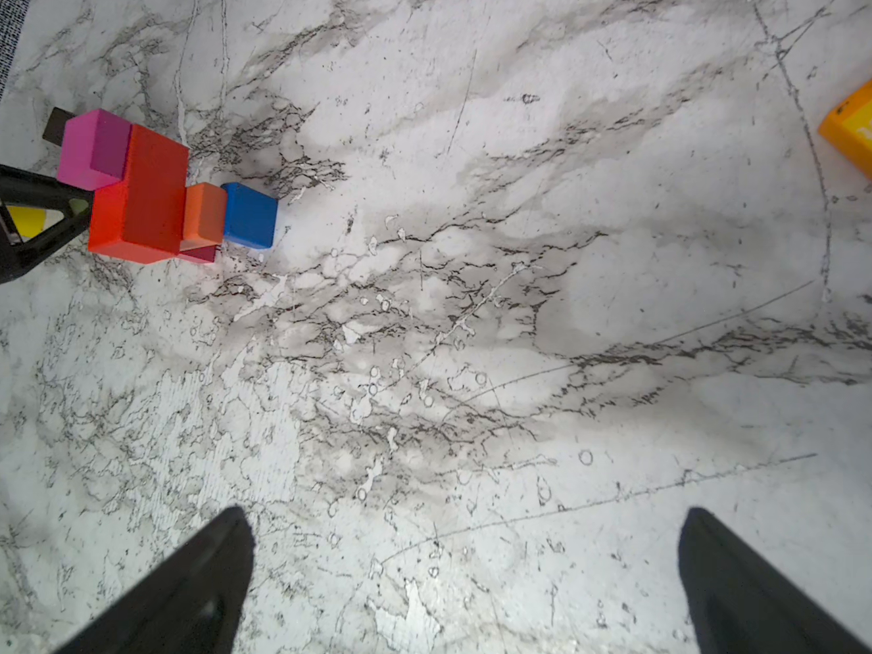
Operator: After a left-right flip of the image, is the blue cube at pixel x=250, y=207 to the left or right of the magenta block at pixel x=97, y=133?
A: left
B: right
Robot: A
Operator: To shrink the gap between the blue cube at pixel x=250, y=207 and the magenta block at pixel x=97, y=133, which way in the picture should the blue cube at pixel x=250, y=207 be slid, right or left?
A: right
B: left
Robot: B
